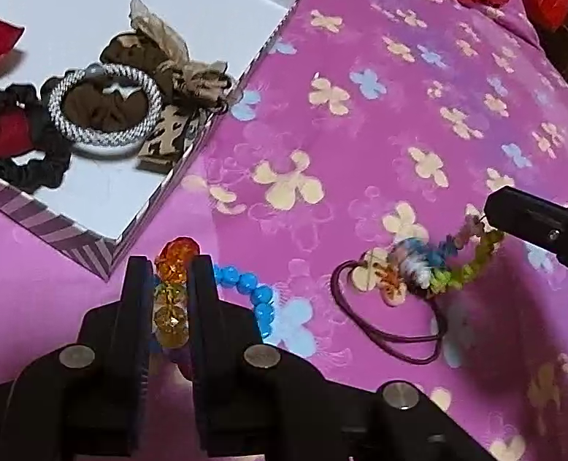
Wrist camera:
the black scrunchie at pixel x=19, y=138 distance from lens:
190 millimetres
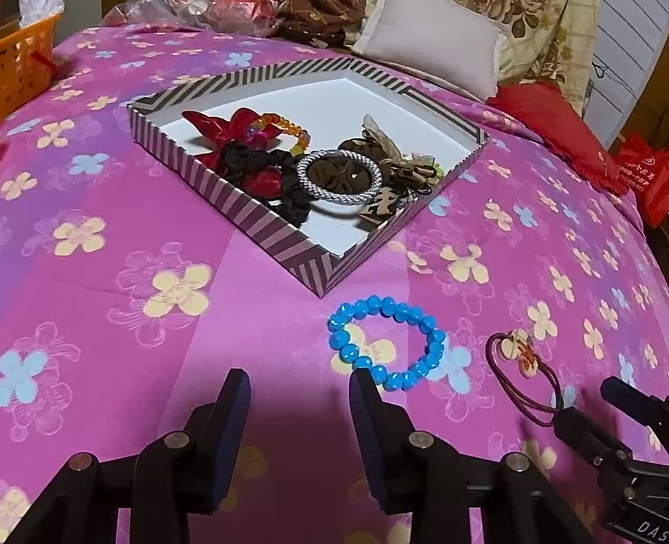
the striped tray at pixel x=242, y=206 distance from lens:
179 millimetres
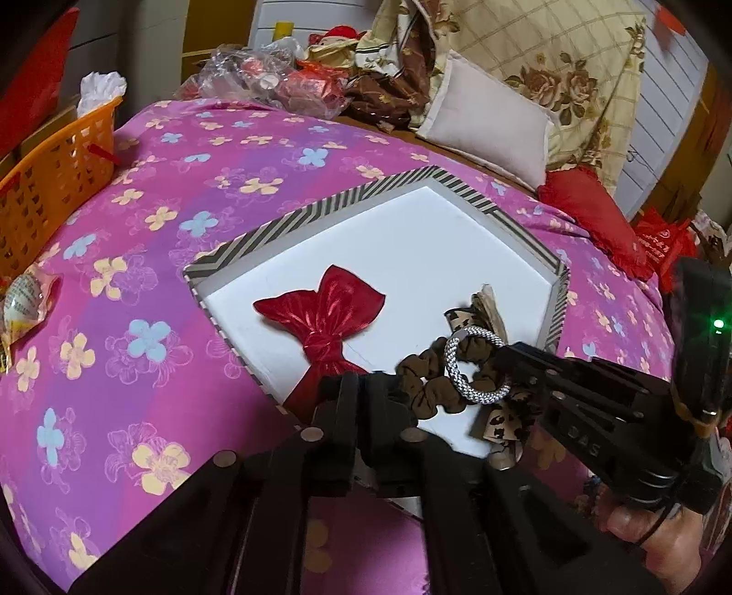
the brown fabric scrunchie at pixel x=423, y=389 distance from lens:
167 millimetres
